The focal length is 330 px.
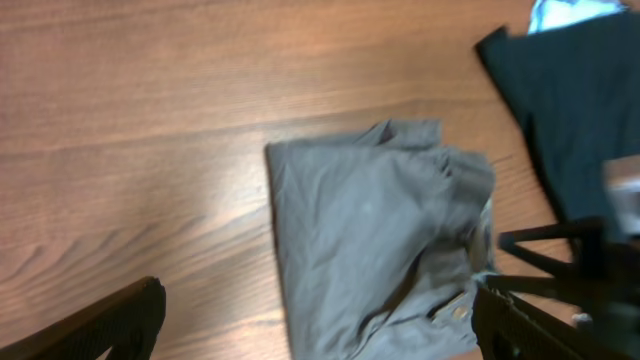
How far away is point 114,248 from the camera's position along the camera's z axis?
319 mm

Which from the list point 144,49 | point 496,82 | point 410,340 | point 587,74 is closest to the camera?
point 144,49

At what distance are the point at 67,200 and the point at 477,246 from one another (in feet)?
1.49

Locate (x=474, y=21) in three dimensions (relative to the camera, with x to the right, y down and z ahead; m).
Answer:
(0.238, -0.248, 0.500)

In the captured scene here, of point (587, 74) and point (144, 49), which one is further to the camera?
point (587, 74)

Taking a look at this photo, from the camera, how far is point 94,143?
0.32 meters

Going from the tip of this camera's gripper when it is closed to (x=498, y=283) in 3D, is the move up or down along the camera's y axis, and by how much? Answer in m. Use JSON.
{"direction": "down", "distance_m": 0.043}

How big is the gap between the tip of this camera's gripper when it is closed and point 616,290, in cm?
20.5

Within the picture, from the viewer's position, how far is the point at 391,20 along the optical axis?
1.482 ft

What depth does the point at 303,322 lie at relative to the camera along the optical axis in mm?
359

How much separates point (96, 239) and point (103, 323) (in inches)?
11.90

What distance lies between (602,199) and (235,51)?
1.941 ft

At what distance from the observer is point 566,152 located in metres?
0.50

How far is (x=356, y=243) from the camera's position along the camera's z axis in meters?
0.37

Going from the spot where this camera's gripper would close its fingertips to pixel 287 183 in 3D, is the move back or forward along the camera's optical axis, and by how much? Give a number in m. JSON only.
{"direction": "forward", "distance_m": 0.267}

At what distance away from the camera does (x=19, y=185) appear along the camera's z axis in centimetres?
30.1

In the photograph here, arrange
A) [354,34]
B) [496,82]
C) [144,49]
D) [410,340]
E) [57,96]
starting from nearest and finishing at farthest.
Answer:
[57,96] → [144,49] → [410,340] → [354,34] → [496,82]

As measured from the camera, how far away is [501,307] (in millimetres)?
82

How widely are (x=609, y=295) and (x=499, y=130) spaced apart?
1.137 ft

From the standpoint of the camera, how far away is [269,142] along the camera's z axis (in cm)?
37.9

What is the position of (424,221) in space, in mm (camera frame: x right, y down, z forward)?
(126, 49, 396)

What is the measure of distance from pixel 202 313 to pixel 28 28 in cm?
33.3

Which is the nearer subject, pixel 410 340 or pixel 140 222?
pixel 140 222

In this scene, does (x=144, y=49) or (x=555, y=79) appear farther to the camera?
(x=555, y=79)

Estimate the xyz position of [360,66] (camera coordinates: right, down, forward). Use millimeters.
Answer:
(52, -151, 428)

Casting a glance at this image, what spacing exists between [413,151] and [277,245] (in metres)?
0.20

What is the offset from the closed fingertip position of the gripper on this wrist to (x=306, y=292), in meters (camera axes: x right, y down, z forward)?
(-0.015, 0.090, 0.265)
